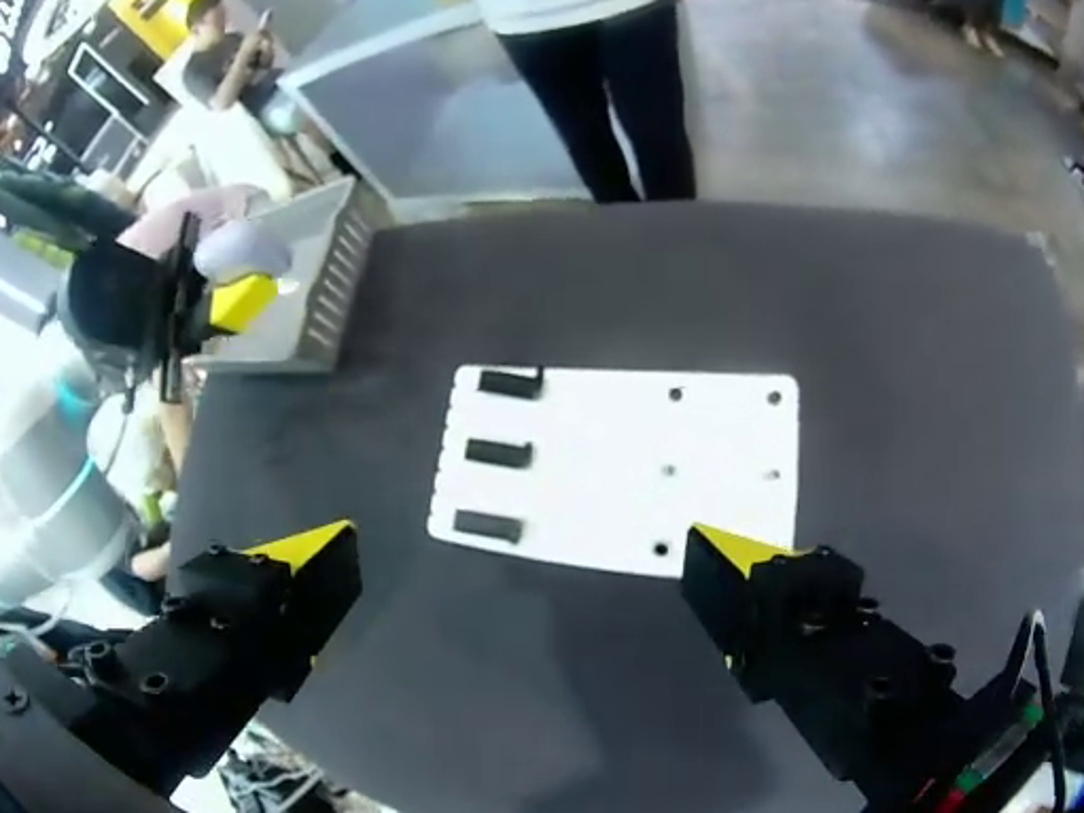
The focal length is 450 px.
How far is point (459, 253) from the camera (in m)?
0.48
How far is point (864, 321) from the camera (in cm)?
31.2
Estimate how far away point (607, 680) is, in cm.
28.8
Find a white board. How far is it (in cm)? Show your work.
Position in the image: (643, 453)
Endpoints: (610, 570), (616, 372)
Span in pixels = √((616 − 610)² + (570 − 372)²) = 198 px
True span ≈ 15.8 cm
Distance from the camera = focal length × true span / span in pixels = 450 × 15.8 / 198 = 35.9 cm
